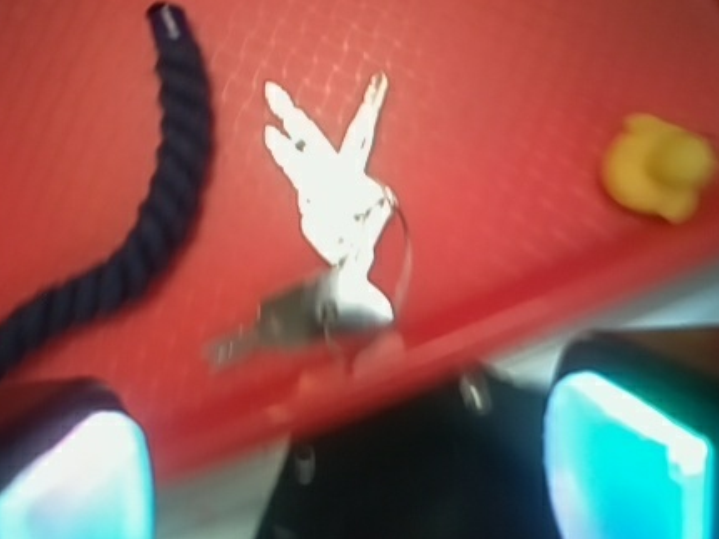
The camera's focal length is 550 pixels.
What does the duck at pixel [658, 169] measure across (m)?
0.03

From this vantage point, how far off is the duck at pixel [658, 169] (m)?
0.17

